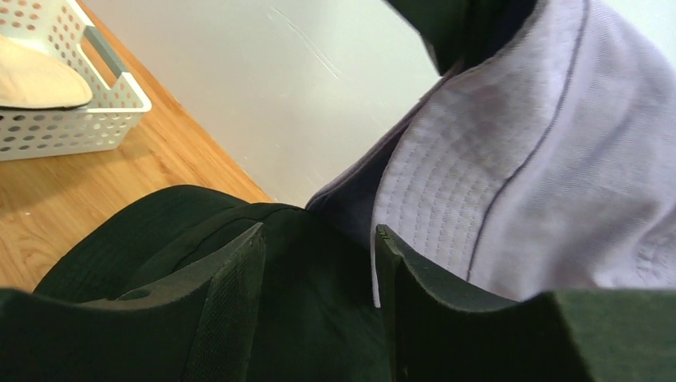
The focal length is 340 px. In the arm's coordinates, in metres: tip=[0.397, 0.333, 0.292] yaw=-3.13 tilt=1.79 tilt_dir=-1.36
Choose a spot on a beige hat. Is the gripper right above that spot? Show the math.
Beige hat: pixel (41, 83)
Where the gripper would land: (321, 233)
Offset right in the picture ≈ -0.226 m
Offset up in the picture ≈ 0.253 m
Picture right, in the arm's axes = (cos(yaw), sin(yaw)) = (cos(-3.13), sin(-3.13)) = (-1.000, -0.012)
Picture up, in the arm's axes = (-sin(yaw), cos(yaw)) = (0.012, -1.000)
Move = offset right · picture right + offset up · picture up = -0.226 · (-1.000, -0.012) + 0.253 · (0.012, -1.000) = (0.229, -0.250) m
Goal = tip + move = (0.397, 0.333) + (0.229, -0.250) = (0.626, 0.083) m
Distance to move = √(0.229² + (-0.250)²) = 0.339 m
Lined up (within 0.02 m)? 0.339 ≥ 0.02, so no
